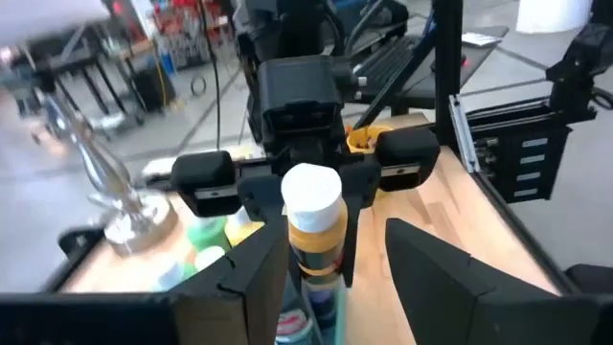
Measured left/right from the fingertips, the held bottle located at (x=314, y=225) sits 8 millimeters to the left.
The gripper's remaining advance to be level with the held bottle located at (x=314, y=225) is 18 millimeters.
